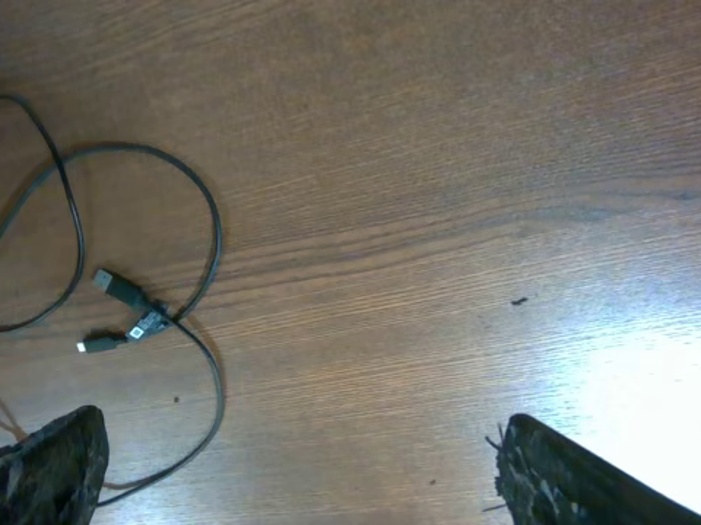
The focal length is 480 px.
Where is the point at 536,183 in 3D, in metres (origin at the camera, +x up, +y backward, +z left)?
(0.049, -0.299, -0.113)

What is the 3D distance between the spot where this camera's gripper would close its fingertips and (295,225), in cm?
23.1

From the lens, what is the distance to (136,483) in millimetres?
368

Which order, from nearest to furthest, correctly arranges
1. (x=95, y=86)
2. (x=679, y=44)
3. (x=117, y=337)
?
1. (x=679, y=44)
2. (x=95, y=86)
3. (x=117, y=337)

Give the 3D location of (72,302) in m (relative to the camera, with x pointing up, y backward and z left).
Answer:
(-0.031, -0.341, 0.211)

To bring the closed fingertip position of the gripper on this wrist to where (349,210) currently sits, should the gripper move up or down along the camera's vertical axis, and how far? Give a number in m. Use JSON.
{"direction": "up", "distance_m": 0.068}

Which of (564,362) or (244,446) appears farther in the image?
(244,446)

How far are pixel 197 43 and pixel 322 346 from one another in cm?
21.9

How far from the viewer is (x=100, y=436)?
0.089 m

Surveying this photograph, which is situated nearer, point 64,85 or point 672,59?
point 672,59

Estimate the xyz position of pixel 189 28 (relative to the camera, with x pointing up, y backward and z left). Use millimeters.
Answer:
(152, -297, 105)

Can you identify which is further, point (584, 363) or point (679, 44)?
point (584, 363)

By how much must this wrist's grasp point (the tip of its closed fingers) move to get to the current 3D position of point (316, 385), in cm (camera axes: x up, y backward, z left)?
(-5.3, -24.3, 1.6)

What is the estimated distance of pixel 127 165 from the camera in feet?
1.041

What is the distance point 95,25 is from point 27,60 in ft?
0.192

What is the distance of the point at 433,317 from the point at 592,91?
165 millimetres

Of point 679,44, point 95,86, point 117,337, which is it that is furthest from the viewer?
point 117,337

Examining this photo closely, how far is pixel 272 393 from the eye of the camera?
1.120 feet

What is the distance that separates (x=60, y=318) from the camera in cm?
34.5

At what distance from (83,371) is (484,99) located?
1.136 feet

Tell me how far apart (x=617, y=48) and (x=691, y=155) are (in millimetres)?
75

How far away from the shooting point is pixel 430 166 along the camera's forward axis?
302 millimetres

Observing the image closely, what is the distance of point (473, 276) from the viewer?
31.3 centimetres

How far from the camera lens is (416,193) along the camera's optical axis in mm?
306

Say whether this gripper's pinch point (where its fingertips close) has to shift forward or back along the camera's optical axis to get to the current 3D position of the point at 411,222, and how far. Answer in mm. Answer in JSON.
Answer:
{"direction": "forward", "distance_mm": 215}

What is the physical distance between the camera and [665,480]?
330 millimetres

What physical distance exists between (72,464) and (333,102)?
26.3 centimetres
